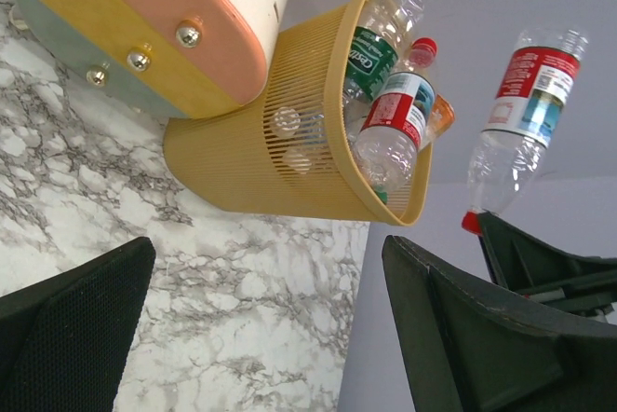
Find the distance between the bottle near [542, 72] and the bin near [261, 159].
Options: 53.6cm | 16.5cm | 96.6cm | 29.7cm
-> 29.7cm
